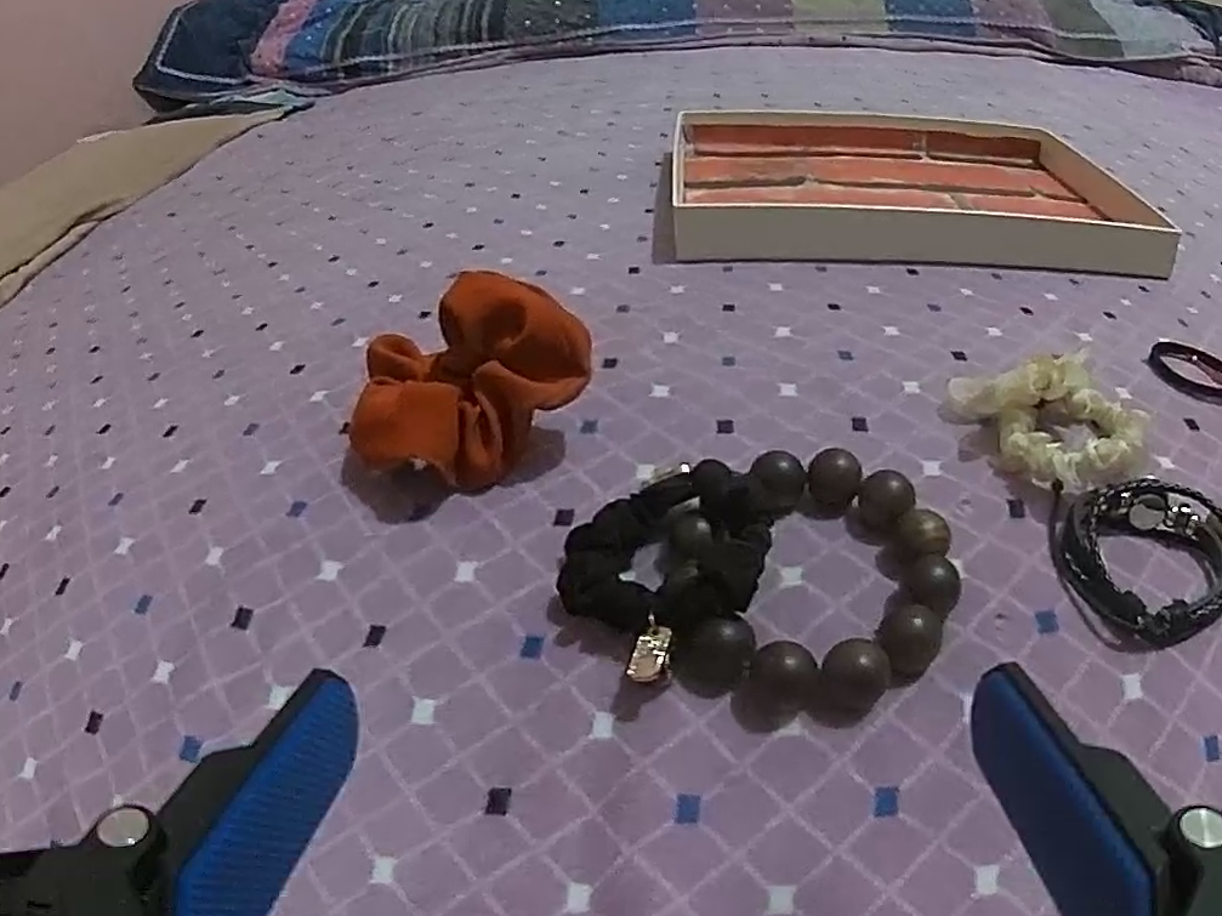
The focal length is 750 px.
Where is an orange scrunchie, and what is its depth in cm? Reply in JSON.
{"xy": [471, 396], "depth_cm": 26.6}
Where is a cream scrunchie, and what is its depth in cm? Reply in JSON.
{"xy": [1053, 414], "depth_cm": 27.7}
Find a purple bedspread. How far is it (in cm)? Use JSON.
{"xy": [113, 529], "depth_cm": 25.7}
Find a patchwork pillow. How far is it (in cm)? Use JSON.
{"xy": [683, 13], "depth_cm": 108.7}
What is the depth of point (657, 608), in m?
0.204
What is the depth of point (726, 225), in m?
0.403
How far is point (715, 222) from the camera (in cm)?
40.4
